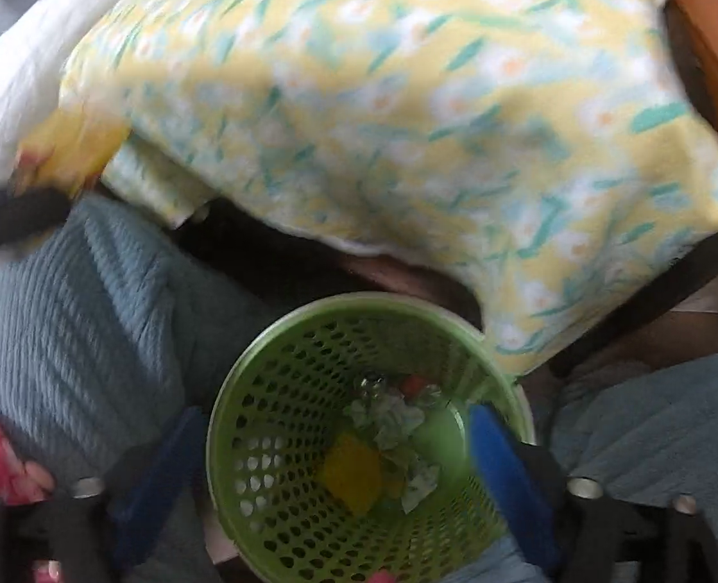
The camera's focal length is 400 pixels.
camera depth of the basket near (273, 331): 32.8 cm
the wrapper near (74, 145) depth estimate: 11.4 cm
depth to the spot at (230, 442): 32.4 cm
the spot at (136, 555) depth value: 6.5 cm
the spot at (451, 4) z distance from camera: 11.6 cm
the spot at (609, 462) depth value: 14.1 cm
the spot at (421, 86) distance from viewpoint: 13.2 cm
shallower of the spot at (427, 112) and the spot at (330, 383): The spot at (427, 112)
